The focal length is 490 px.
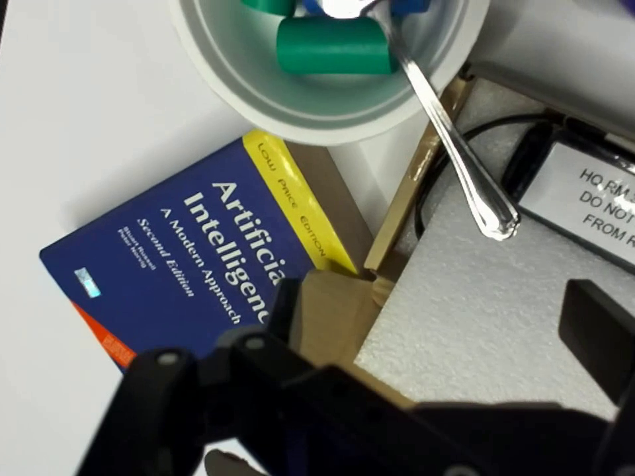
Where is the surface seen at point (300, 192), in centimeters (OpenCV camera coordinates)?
(-0.9, -2.6, 27.8)

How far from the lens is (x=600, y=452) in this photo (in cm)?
7.2

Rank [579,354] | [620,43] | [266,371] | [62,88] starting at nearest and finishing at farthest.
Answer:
1. [266,371]
2. [579,354]
3. [620,43]
4. [62,88]

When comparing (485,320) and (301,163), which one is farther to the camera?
(301,163)

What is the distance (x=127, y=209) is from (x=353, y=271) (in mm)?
162

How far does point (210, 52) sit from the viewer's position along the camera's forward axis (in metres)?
0.25

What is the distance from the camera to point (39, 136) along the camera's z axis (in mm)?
393

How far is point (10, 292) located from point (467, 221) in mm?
462

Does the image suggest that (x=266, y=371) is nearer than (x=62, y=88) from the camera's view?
Yes

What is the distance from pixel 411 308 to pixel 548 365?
75 mm

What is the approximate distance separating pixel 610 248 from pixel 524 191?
5.0cm

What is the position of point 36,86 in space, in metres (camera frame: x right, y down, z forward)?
(-0.209, -0.113, 0.372)

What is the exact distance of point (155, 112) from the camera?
1.133 feet

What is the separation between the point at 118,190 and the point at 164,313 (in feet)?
0.35

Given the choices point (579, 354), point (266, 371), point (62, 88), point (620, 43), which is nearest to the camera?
point (266, 371)

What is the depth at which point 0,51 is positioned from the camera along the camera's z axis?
1.207 ft

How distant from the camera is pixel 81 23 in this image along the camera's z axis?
0.34m

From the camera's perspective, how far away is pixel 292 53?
250 mm

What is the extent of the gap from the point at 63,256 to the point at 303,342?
0.726ft

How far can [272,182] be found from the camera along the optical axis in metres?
0.28

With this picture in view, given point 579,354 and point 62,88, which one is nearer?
point 579,354

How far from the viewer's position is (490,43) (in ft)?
0.83

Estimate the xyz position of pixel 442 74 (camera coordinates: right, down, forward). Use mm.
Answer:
(55, -72, 212)
